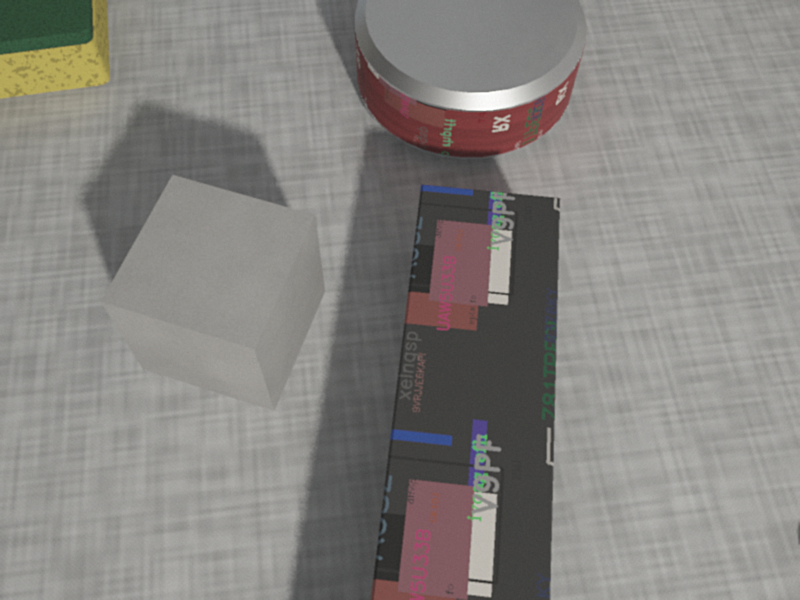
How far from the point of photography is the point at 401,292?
29.3 cm

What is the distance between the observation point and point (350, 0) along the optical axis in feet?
1.181

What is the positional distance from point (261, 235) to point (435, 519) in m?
0.095

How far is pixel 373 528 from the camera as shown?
254 millimetres

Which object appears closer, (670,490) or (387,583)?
(387,583)

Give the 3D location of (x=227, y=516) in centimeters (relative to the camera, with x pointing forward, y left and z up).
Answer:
(25.5, 5.2, -6.5)

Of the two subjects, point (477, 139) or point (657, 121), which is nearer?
point (477, 139)

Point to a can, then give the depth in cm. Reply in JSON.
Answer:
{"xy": [468, 70], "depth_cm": 29.5}

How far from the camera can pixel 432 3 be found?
1.019 feet

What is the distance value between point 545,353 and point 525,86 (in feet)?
0.332

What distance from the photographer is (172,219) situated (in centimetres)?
25.1

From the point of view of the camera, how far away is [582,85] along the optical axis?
339mm

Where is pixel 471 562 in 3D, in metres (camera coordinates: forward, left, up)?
(0.216, -0.018, -0.067)

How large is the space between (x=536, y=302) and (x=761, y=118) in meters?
0.147

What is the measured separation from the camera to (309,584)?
24.6cm

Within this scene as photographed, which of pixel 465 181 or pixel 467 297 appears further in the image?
pixel 465 181

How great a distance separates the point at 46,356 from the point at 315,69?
0.496 ft

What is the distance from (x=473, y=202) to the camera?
269mm
